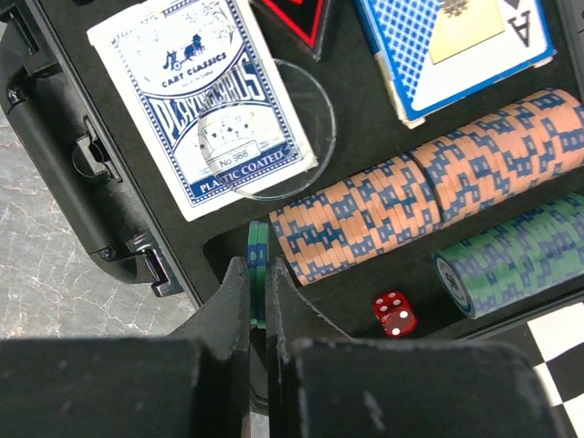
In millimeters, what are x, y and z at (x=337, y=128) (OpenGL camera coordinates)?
(19, 39, -171)

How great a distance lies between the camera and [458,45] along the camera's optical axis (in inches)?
6.52

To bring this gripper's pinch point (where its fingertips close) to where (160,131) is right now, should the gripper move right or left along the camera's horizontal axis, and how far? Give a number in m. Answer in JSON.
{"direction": "left", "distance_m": 0.046}

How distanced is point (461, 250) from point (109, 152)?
0.559 ft

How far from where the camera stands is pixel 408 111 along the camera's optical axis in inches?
6.72

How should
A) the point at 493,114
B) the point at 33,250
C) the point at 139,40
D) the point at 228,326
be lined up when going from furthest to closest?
1. the point at 33,250
2. the point at 493,114
3. the point at 139,40
4. the point at 228,326

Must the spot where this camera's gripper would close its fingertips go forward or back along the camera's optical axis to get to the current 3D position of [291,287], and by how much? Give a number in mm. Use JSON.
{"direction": "back", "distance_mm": 40}

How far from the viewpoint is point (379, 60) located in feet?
0.559

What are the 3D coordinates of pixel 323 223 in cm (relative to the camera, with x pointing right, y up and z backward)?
(1.3, -0.2, -17.3)

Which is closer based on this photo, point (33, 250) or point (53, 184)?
point (53, 184)

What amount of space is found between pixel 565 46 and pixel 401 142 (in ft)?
0.261

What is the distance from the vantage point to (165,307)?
9.96 inches

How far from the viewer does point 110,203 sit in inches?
8.75

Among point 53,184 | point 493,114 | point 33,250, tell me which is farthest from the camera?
point 33,250

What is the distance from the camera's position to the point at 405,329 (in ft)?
0.700

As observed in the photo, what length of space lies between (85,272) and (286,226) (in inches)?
5.91

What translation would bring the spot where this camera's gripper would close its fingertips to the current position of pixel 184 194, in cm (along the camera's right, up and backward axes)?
(-3.6, 2.8, -2.7)

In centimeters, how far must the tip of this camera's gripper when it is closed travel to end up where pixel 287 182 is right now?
4.3

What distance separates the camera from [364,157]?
18.3 centimetres

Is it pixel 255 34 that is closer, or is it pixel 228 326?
pixel 228 326

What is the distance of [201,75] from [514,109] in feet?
0.445

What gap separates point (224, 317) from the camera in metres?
0.087

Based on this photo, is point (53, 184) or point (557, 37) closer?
point (557, 37)

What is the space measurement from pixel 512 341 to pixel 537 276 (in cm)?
10.8

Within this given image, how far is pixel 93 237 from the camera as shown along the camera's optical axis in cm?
21.5

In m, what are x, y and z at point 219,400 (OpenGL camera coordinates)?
(-0.009, -0.022, -0.048)

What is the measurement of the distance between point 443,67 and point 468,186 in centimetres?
5.0
